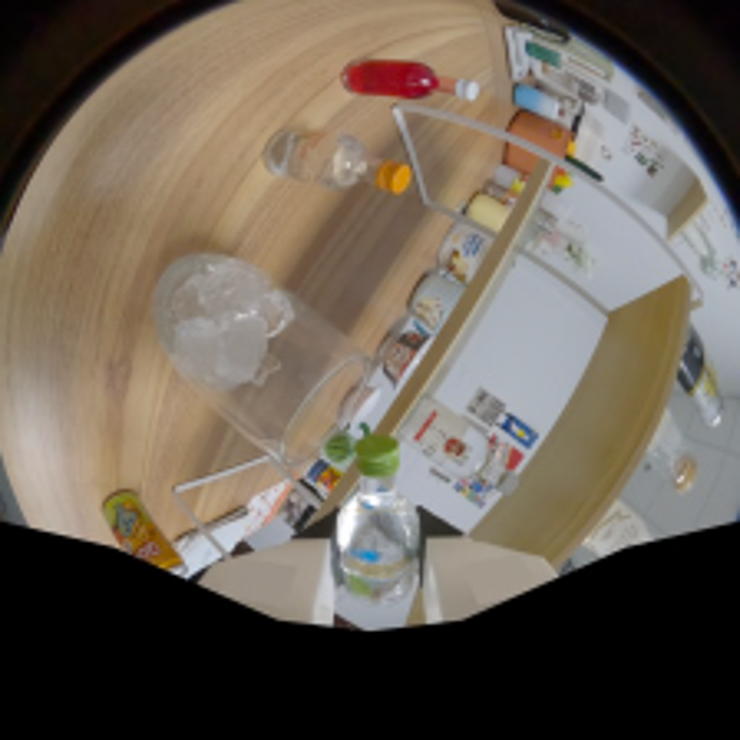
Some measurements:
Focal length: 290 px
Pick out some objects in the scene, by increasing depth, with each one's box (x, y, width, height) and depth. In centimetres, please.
1. clear bottle with orange cap: [264, 129, 149, 66]; 12.2 cm
2. pale yellow container: [466, 192, 46, 43]; 51.9 cm
3. white labeled can: [439, 221, 53, 63]; 52.2 cm
4. white labeled can: [410, 268, 52, 66]; 55.8 cm

